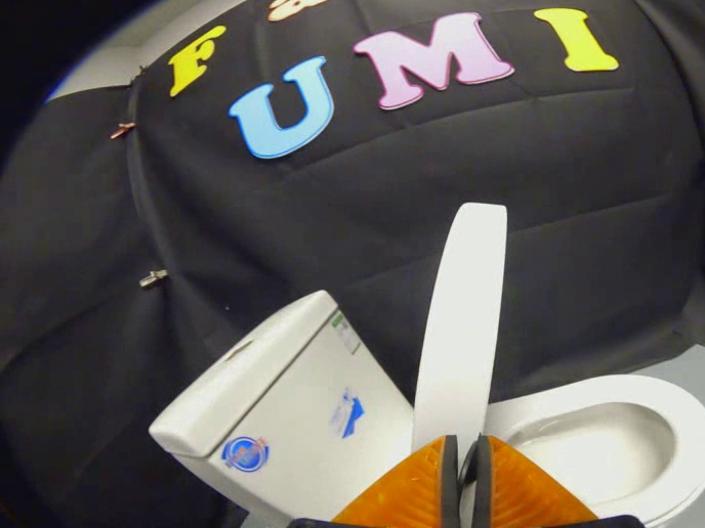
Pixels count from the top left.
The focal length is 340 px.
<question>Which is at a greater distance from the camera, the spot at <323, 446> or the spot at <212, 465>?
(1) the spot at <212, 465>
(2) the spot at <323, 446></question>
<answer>2</answer>
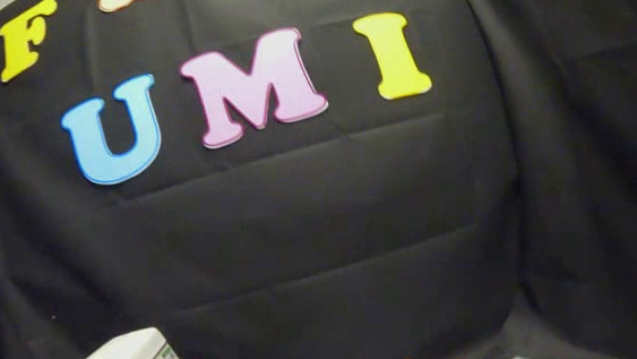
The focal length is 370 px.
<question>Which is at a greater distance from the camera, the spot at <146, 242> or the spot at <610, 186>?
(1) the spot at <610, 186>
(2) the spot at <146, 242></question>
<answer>2</answer>
